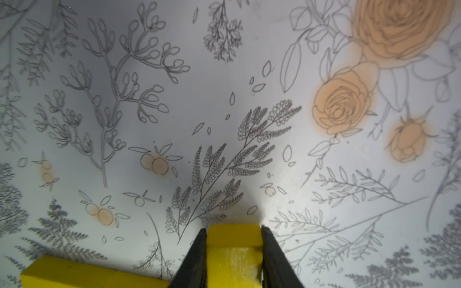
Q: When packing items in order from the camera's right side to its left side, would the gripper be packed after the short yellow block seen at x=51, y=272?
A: no
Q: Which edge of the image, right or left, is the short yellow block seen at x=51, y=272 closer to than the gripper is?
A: left
